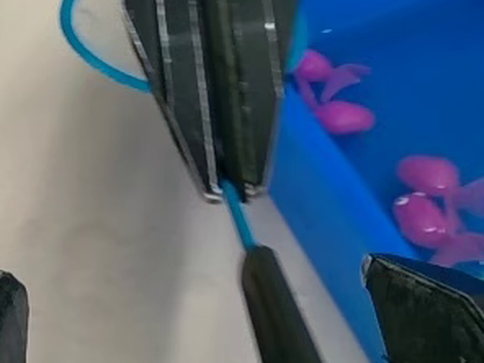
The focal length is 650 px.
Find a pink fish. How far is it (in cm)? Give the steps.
Position in the image: (432, 229)
Opposite edges: (392, 205), (482, 262)
Span in pixels = √((482 - 392)² + (262 - 205)²) = 107 px
True span ≈ 3.7 cm
Distance from the camera = focal length · true span / span in pixels = 650 · 3.7 / 107 = 22.5 cm
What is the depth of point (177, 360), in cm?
25.3
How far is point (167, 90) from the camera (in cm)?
11.4
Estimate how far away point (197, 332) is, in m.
0.258
